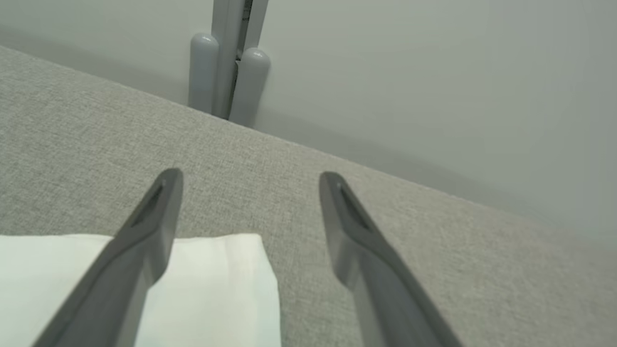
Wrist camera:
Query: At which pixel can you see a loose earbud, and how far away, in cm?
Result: No loose earbud in view, so I can't say.
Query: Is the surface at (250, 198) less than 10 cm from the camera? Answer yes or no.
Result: no
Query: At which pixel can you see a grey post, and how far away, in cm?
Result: (232, 30), 41 cm
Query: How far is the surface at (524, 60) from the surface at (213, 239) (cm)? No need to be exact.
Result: The vector from the surface at (524, 60) to the surface at (213, 239) has a length of 39 cm.
